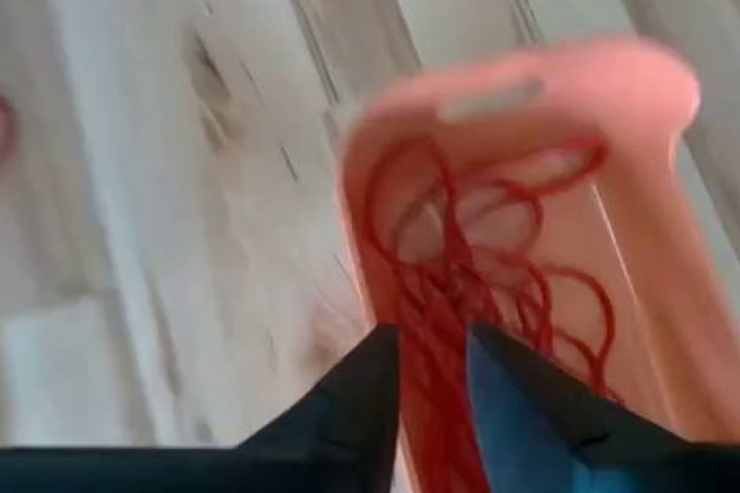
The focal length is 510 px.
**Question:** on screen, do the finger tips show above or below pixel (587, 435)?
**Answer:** above

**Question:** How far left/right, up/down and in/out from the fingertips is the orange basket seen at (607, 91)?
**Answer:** right 2.1 inches / up 2.0 inches / forward 2.5 inches

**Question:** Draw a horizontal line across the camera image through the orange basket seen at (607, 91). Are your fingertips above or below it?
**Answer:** below

